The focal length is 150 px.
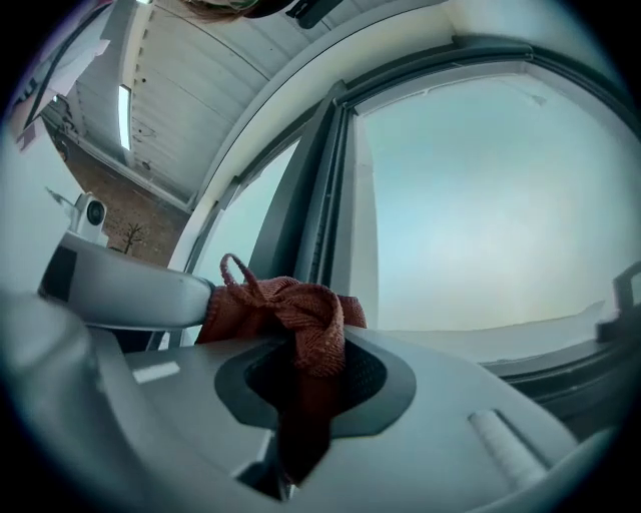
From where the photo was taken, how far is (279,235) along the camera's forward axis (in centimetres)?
20.9

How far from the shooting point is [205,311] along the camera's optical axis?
3.06 inches

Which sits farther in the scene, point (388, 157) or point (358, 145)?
point (358, 145)

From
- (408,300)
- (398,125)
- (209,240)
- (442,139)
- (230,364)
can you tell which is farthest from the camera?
(209,240)

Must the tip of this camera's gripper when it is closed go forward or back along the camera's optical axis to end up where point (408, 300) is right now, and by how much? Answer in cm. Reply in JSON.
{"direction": "forward", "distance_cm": 6.7}

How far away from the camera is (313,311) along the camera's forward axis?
0.08 meters

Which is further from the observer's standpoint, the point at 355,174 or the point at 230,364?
the point at 355,174

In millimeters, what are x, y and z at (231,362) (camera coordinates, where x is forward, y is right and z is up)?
(52, -38, -48)

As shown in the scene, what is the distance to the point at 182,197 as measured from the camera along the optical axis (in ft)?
8.46

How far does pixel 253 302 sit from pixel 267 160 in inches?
69.23

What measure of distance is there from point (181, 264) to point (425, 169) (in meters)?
2.99

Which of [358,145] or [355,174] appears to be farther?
[358,145]

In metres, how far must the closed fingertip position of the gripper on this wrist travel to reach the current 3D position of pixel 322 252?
0.11

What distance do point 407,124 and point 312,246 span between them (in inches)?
16.58

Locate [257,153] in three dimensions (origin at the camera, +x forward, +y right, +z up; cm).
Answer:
(144.4, -68.5, 108.4)

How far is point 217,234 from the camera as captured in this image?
1.27 m

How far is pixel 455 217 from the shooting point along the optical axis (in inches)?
6.63

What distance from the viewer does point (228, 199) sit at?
1.72m

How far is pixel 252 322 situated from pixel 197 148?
8.964 feet

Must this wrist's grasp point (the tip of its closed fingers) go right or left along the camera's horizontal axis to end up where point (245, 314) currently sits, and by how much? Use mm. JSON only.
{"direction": "left", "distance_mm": 41}

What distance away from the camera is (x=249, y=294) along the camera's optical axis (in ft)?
0.30

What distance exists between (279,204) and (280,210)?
0.02m

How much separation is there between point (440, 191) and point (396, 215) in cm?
8.3

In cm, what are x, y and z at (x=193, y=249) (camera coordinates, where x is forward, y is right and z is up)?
(186.4, -186.0, 2.2)

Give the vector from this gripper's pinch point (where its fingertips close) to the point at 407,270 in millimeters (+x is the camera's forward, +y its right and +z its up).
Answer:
(84, 127, 28)

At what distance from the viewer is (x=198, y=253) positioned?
142.5cm

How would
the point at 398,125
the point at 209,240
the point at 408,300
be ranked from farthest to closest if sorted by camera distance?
1. the point at 209,240
2. the point at 398,125
3. the point at 408,300
